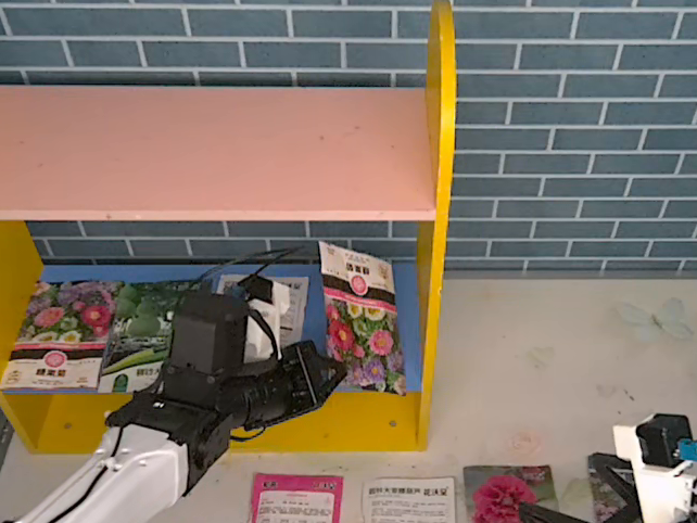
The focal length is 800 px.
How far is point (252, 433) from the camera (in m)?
0.762
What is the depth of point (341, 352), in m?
0.877
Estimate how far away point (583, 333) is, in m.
1.154
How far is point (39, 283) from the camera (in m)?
1.024
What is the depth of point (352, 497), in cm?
100.0
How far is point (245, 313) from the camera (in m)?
0.693
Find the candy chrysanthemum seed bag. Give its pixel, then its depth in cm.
(62, 344), 96.1 cm
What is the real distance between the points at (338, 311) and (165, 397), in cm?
25.8
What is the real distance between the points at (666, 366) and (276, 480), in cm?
59.4
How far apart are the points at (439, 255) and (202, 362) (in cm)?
24.9
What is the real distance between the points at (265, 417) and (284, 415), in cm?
3.4
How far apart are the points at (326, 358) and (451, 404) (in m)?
0.255
